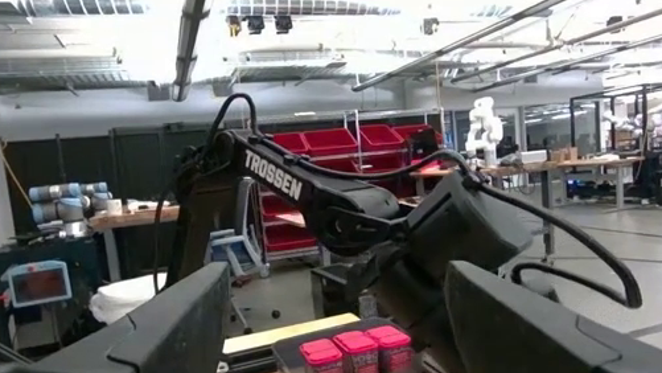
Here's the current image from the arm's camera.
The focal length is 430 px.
From the viewpoint of this photo, pixel (138,17) is 3.69 m away.
Pixel (304,341) sits 0.64 m from the camera.
Comparing how far pixel (172,372) and pixel (77,110) are from the camera, the nearer is pixel (172,372).
The depth of pixel (453,29) is 5.42 m.
Relative to the camera, pixel (327,57) sits at a depth of 5.19 m.
The camera depth at pixel (94,91) is 4.95 m.
